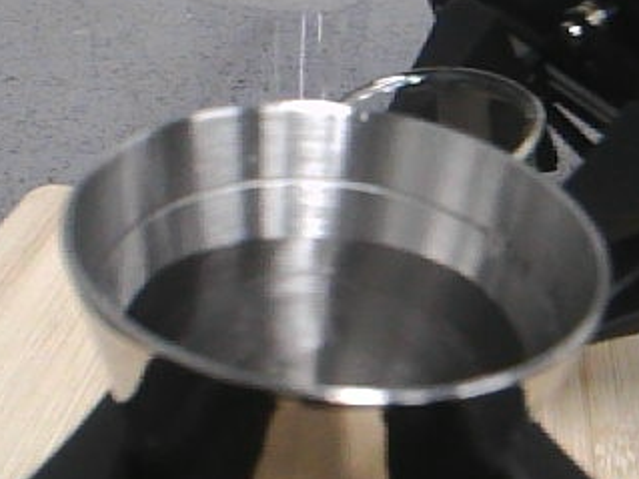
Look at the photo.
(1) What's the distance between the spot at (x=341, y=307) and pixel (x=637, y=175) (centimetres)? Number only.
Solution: 10.7
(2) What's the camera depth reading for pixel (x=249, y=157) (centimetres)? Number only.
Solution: 10.2
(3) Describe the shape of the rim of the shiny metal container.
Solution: The rim is round, appearing as an oval from this angle.
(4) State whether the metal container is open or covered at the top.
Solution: Open at the top
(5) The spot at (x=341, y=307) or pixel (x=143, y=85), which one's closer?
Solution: spot at (x=341, y=307)
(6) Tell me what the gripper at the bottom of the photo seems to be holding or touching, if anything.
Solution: The black gripper fingers appear to be at the near side of a shiny metal container, seemingly holding it.
